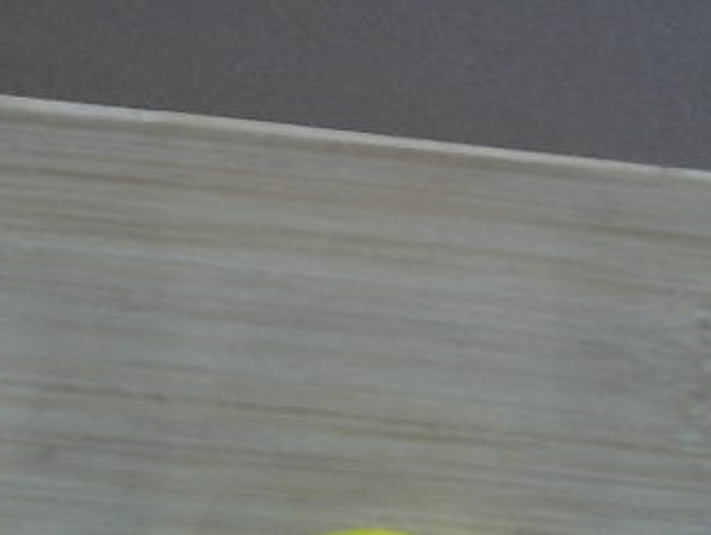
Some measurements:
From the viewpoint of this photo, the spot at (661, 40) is 7 inches away.
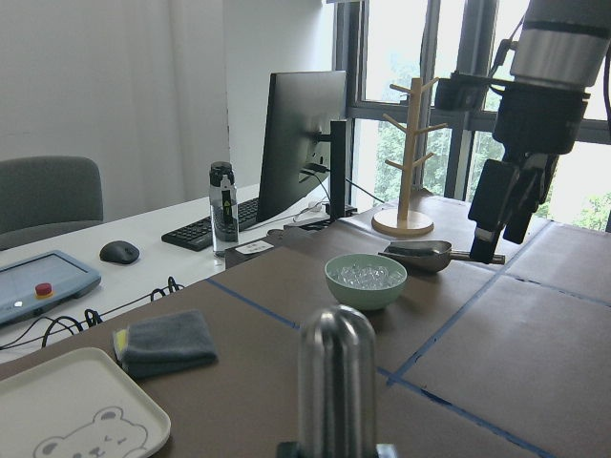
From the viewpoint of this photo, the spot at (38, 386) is 21 inches away.
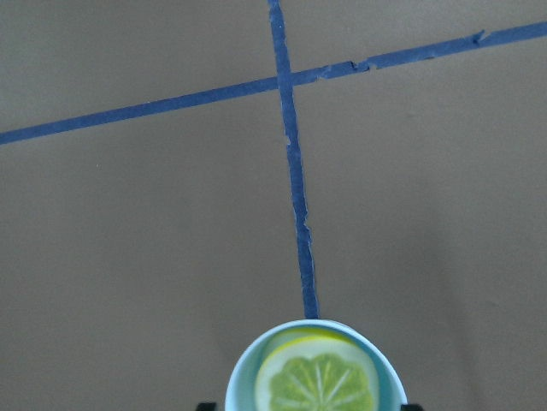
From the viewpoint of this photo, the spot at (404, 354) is 10 inches away.
